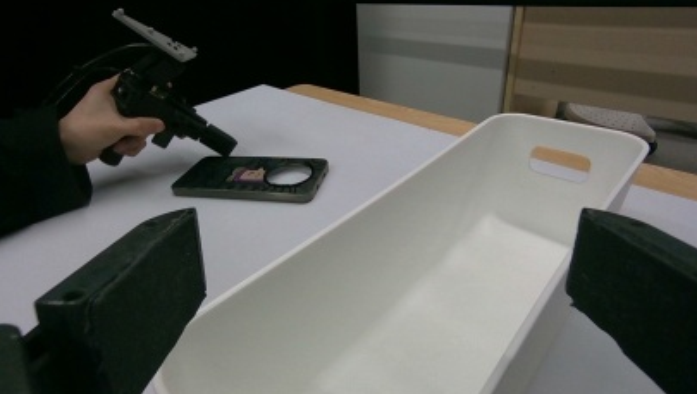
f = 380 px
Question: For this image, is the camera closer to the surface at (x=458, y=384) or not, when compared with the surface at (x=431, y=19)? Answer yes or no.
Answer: Yes

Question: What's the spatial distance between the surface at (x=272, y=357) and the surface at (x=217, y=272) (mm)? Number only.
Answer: 140

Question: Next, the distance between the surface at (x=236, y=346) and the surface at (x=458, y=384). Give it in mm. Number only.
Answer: 123

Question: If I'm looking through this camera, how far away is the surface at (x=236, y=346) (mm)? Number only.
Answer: 159

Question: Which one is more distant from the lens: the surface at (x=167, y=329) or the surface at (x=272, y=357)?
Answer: surface at (x=272, y=357)

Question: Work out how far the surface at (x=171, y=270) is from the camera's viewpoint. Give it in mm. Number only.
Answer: 74

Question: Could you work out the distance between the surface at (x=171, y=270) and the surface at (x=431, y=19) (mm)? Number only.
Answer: 1707

